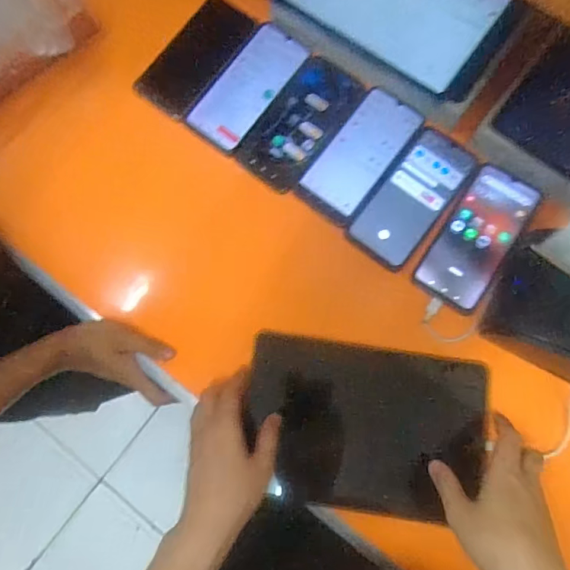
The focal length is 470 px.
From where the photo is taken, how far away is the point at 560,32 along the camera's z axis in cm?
46.1

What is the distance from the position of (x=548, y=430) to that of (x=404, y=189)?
0.300m

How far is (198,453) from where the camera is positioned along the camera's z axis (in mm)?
435

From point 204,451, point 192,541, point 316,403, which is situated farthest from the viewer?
point 316,403

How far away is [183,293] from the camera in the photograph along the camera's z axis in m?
0.533

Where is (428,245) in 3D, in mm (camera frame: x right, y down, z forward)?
(160, -44, 528)

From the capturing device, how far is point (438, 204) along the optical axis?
0.531m

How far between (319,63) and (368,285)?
0.859 feet

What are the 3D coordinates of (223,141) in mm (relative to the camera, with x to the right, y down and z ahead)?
(-71, -165, 543)

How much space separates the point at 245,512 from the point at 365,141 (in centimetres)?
40.2

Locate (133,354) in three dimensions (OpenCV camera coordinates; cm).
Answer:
(-16.6, 7.6, 51.5)

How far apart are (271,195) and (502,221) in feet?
0.850

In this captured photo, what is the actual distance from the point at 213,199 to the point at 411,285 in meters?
0.245

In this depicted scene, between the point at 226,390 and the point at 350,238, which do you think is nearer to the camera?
the point at 226,390

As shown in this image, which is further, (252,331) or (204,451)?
(252,331)

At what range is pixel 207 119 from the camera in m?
0.546

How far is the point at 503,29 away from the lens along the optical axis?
49.0cm

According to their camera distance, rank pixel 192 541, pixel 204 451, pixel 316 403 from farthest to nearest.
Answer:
pixel 316 403, pixel 204 451, pixel 192 541

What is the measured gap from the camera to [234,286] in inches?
21.13

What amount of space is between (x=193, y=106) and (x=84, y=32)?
143 mm

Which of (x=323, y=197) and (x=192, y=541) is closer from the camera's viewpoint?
(x=192, y=541)

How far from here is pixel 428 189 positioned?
20.99 inches

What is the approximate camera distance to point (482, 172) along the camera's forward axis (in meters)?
0.534
